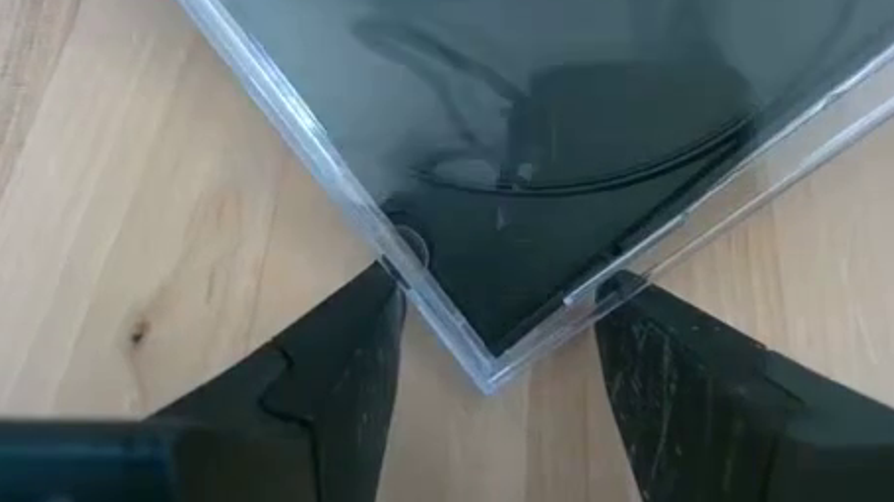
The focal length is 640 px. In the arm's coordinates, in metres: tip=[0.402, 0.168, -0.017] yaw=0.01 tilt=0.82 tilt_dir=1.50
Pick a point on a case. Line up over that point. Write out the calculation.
Case: pixel (562, 40)
Going straight down, the gripper lands at: (499, 307)
Error right in the picture ≈ 0.009 m
Error up in the picture ≈ 0.042 m
Picture right, in the arm's axes = (cos(yaw), sin(yaw)) = (cos(0.01), sin(0.01)) = (1.000, 0.010)
Picture up, in the arm's axes = (-sin(yaw), cos(yaw)) = (-0.010, 1.000)
Move = error right × picture right + error up × picture up = 0.009 × (1.000, 0.010) + 0.042 × (-0.010, 1.000) = (0.009, 0.042) m
Goal = tip + move = (0.402, 0.168) + (0.009, 0.042) = (0.411, 0.210) m
Length of the move = √(0.009² + 0.042²) = 0.043 m
Lined up already (within 0.02 m)? 0.043 ≥ 0.02, so no
